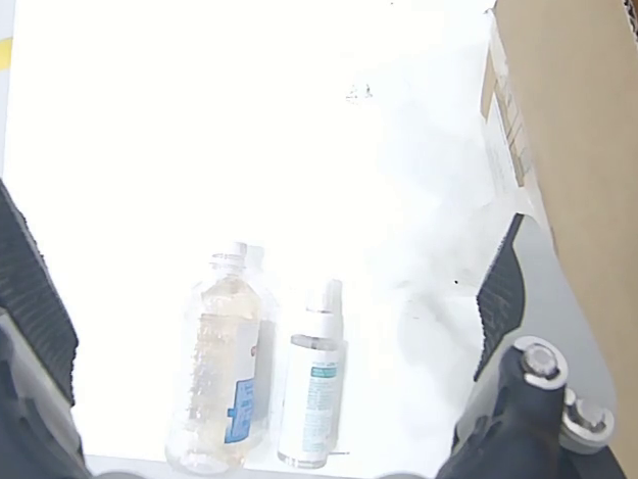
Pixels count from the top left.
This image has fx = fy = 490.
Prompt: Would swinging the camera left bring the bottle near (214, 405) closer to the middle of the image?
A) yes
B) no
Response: A) yes

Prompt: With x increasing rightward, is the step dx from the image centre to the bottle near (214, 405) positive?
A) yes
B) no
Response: B) no

